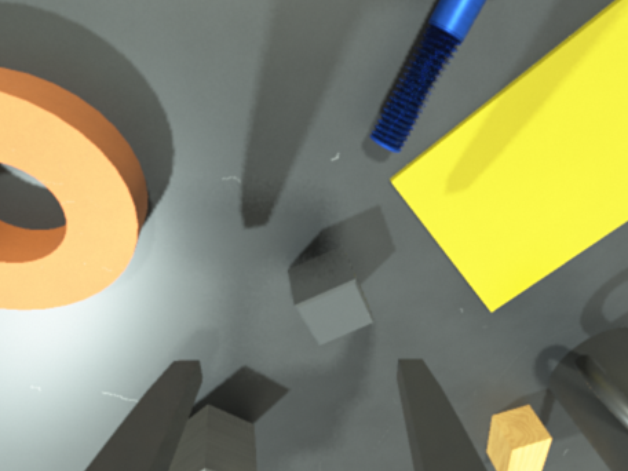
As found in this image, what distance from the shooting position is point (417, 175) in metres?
0.15

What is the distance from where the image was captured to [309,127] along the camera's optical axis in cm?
14.0

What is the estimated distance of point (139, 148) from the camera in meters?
0.14

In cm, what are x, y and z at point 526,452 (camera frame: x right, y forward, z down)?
(13.4, 24.1, 13.6)

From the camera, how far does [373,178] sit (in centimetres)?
15.3

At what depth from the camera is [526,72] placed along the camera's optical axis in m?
0.14

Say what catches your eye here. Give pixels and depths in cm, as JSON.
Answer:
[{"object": "bolt", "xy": [455, 21], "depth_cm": 11.3}, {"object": "tile", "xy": [544, 163], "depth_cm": 15.8}, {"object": "block", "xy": [329, 296], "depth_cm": 14.8}]

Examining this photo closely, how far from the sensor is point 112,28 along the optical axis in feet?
0.39

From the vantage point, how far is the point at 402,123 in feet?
0.42

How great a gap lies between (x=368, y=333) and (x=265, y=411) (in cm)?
7.0

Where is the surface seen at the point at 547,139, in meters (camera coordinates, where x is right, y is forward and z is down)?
(0.090, 0.153, -0.037)

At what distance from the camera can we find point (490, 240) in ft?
0.57
